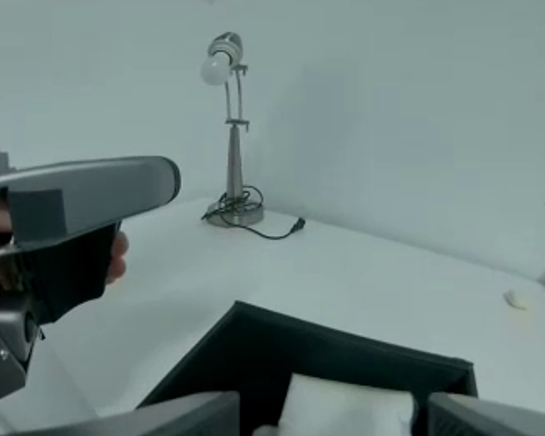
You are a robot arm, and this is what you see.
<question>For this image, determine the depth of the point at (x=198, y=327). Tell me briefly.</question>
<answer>Its depth is about 31.9 centimeters.</answer>
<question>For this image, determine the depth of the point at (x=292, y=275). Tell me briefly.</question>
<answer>Its depth is about 43.4 centimeters.</answer>
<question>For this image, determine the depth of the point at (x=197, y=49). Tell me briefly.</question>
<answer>Its depth is about 79.6 centimeters.</answer>
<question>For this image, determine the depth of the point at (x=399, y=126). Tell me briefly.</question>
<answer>Its depth is about 52.1 centimeters.</answer>
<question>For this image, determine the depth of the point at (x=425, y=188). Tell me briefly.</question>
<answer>Its depth is about 51.3 centimeters.</answer>
